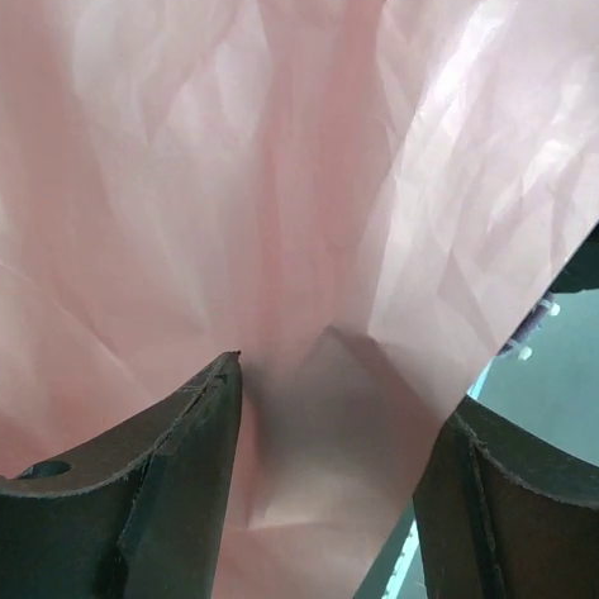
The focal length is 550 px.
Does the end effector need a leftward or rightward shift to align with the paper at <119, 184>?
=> left
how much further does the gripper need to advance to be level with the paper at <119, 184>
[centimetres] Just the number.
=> 8.8
